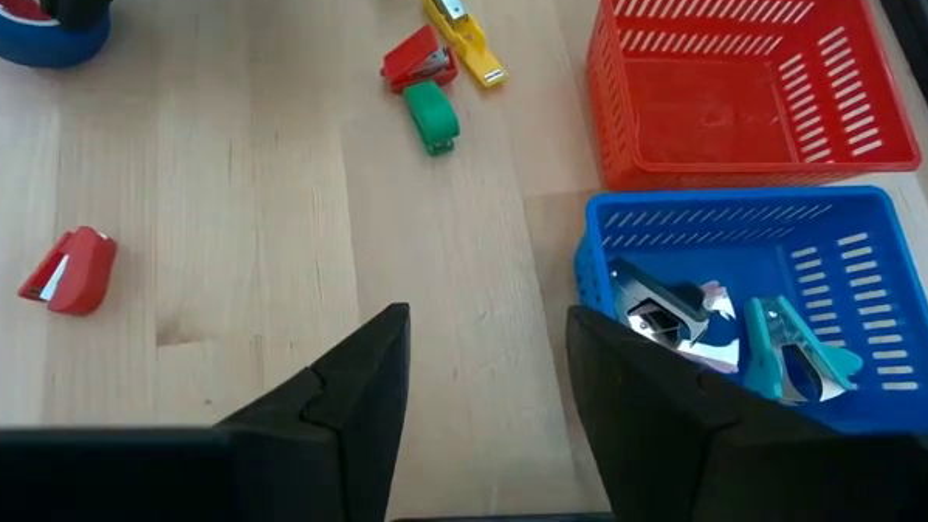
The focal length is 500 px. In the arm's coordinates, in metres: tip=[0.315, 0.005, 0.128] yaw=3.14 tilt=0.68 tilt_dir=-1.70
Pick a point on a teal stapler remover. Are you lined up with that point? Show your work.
Teal stapler remover: at (789, 352)
Where the gripper would land if lowered straight down: (435, 368)
Error right in the image ≈ 0.177 m
Error up in the image ≈ 0.008 m
Image right, in the arm's axes = (cos(yaw), sin(yaw)) = (cos(3.14), sin(3.14)) = (-1.000, 0.002)
Image up, in the arm's axes = (-sin(yaw), cos(yaw)) = (-0.002, -1.000)
Move = error right · image right + error up · image up = 0.177 · (-1.000, 0.002) + 0.008 · (-0.002, -1.000) = (-0.177, -0.008) m
Target = tip + move = (0.315, 0.005) + (-0.177, -0.008) = (0.138, -0.003) m
Distance to move = √((-0.177)² + (-0.008)²) = 0.177 m
Lined up (within 0.02 m)? 0.177 ≥ 0.02, so no
